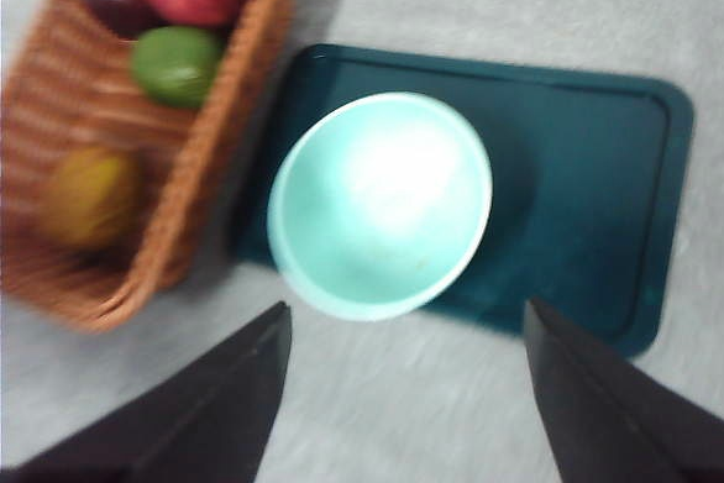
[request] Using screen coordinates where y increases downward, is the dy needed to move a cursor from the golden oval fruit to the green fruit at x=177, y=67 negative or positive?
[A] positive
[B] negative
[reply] B
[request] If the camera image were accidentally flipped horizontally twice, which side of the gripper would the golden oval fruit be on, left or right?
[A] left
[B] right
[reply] A
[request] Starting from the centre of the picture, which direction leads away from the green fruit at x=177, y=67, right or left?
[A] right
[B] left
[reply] A
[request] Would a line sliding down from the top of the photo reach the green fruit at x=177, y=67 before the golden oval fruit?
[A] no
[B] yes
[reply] B
